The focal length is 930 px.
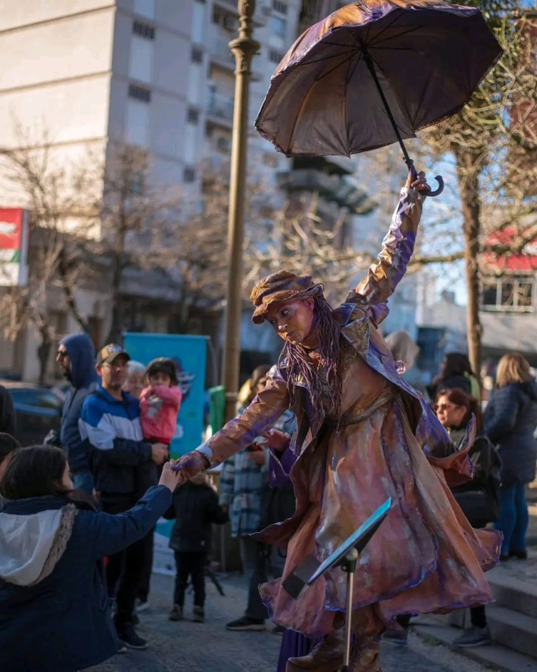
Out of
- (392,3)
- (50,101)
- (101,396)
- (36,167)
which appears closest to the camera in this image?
(392,3)

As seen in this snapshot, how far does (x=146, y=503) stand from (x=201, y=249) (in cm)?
3080

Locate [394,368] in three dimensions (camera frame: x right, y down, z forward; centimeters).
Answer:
(54, 14, 398)

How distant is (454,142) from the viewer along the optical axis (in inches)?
390

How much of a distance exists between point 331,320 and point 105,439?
276 cm

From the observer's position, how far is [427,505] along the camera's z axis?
381 cm

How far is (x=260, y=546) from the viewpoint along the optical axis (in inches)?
270

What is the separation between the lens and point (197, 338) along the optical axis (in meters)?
9.46

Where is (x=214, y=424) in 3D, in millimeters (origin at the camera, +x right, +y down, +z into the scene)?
(-561, 918, 9672)

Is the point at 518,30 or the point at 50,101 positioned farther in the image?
the point at 50,101

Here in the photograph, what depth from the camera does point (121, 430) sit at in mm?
6316

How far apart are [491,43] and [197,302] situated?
33.8 metres

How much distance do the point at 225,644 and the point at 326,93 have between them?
3802 millimetres

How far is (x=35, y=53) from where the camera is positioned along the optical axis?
131ft

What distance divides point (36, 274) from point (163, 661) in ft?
85.7

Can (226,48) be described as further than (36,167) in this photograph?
Yes

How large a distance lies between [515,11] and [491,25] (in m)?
0.22

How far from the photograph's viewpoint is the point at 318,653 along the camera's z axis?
3967 mm

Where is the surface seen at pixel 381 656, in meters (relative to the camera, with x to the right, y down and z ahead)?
(0.74, 2.10, 6.07)

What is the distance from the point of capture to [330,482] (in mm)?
3865

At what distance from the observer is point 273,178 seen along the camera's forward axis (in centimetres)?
4838

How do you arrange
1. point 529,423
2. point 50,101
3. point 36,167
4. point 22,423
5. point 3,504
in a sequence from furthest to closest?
point 50,101
point 36,167
point 22,423
point 529,423
point 3,504

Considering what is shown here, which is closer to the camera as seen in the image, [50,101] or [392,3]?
[392,3]
